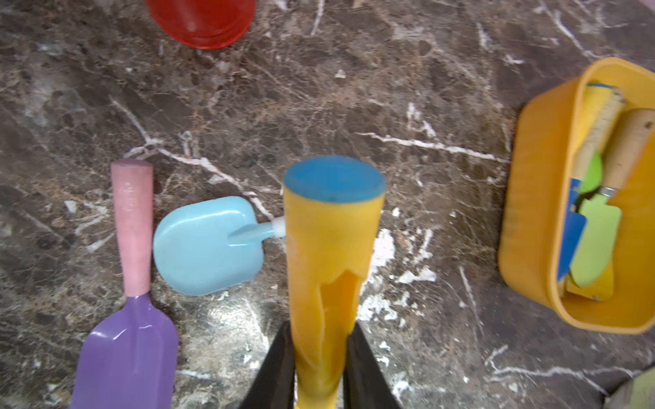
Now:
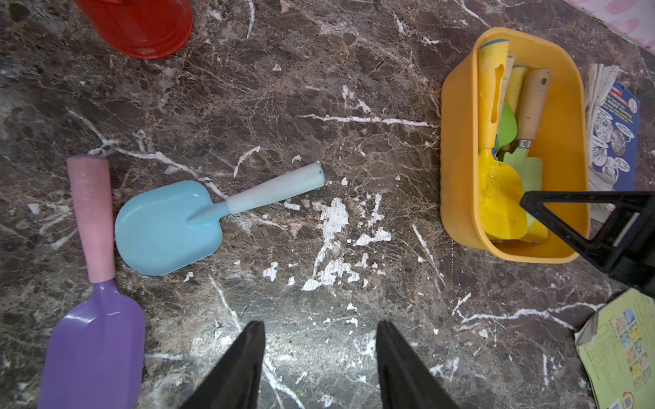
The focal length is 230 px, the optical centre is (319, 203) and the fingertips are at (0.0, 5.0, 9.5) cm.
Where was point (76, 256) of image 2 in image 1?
[111, 262]
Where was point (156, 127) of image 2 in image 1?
[203, 130]
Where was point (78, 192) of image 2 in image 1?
[120, 202]
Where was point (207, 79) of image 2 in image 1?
[263, 79]
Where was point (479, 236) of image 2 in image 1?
[548, 290]
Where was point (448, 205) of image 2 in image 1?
[513, 251]
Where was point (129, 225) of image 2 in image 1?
[169, 238]
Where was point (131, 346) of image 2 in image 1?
[162, 361]
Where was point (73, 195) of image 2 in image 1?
[114, 202]
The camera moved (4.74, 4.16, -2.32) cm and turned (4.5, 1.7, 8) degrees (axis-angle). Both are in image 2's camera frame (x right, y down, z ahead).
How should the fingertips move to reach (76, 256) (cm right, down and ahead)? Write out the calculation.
In image 1: (111, 262)
Lens distortion: small
Corrected for the turn = (111, 262) rotated by (-4.5, -1.7, -8) degrees = (104, 314)
Parallax in y = 314 − 256 = 58 px
Pixels from centre = 314 − 203 = 111 px
Depth = (focal length × move down − pixels from centre × move ahead) / parallax = (230 × 4.16 − 111 × (-2.32)) / 58 = (956.8 − (-257.52)) / 58 = 1214.32 / 58 = 20.9 cm
Right of the camera ≈ -22.2 cm
Down from the camera ≈ 4.6 cm
From the fingertips = (right, down, depth) − fingertips = (-22.2, 4.6, 20.9) − (0.0, 5.0, 9.5) = (-22.2, -0.4, 11.4) cm
Would closing now pinch that exact spot? no
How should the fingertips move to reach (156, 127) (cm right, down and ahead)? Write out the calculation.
In image 1: (203, 130)
Lens distortion: small
Corrected for the turn = (203, 130) rotated by (-4.5, -1.7, -8) degrees = (189, 165)
Parallax in y = 165 − 127 = 38 px
Pixels from centre = 165 − 203 = -38 px
Depth = (focal length × move down − pixels from centre × move ahead) / parallax = (230 × 4.16 − (-38) × (-2.32)) / 38 = (956.8 − 88.16) / 38 = 868.64 / 38 = 22.9 cm
Right of the camera ≈ -16.3 cm
Down from the camera ≈ -7.1 cm
From the fingertips = (right, down, depth) − fingertips = (-16.3, -7.1, 22.9) − (0.0, 5.0, 9.5) = (-16.3, -12.1, 13.4) cm
Would closing now pinch that exact spot? no
